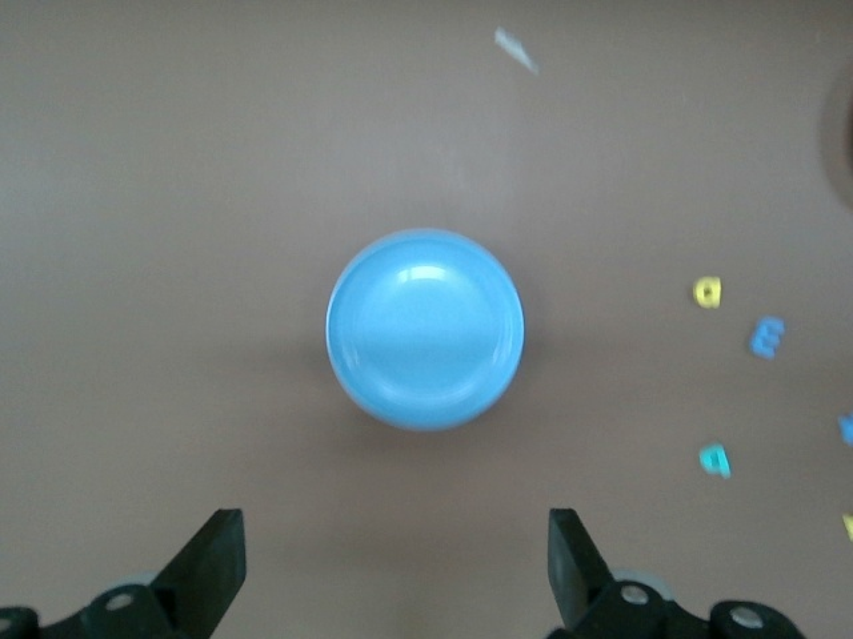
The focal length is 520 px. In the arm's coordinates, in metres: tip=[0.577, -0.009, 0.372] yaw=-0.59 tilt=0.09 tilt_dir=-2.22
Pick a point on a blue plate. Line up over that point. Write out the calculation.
Blue plate: pixel (424, 318)
Where the gripper would land: (422, 321)
Error right in the image ≈ 0.002 m
Error up in the image ≈ 0.002 m
Image right, in the arm's axes = (cos(yaw), sin(yaw)) = (cos(-0.59), sin(-0.59)) = (0.831, -0.556)
Image up, in the arm's axes = (-sin(yaw), cos(yaw)) = (0.556, 0.831)
Move = error right × image right + error up × image up = 0.002 × (0.831, -0.556) + 0.002 × (0.556, 0.831) = (0.003, 0.001) m
Goal = tip + move = (0.577, -0.009) + (0.003, 0.001) = (0.580, -0.008) m
Distance to move = √(0.003² + 0.001²) = 0.003 m
Lined up before moving (within 0.02 m)? 0.003 < 0.02, so yes
